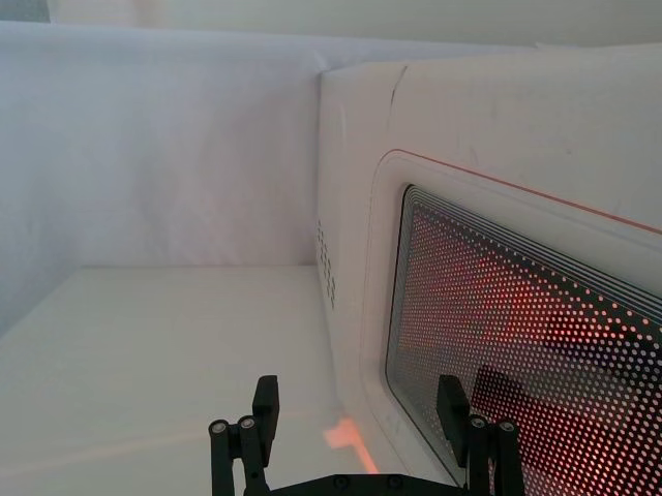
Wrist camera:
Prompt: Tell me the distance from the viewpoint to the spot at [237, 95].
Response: Maybe 48.8 centimeters.

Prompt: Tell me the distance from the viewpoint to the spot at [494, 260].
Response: Maybe 15.8 centimeters.

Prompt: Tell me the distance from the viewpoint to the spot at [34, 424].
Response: Maybe 31.4 centimeters.

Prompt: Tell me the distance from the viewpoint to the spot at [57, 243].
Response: Maybe 53.4 centimeters.

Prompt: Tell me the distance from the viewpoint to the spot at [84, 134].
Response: Maybe 48.9 centimeters.

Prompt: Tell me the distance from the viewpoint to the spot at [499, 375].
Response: Maybe 16.2 centimeters.

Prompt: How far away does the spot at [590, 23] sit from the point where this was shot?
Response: It's 61.6 centimeters away.

